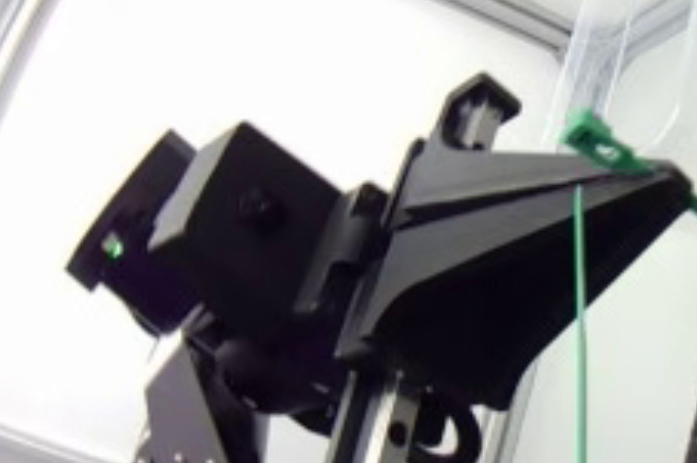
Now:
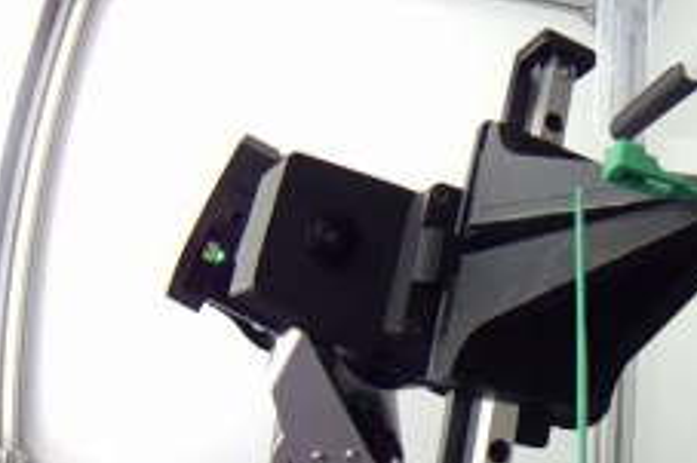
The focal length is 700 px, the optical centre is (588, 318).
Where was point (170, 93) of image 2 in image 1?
[138, 36]
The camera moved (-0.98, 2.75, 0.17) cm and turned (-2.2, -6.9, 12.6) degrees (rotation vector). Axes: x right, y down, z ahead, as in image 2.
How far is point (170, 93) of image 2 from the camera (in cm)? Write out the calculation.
In image 1: (138, 36)
Lens distortion: too large to triangulate
Estimated depth ≈ 71.3 cm
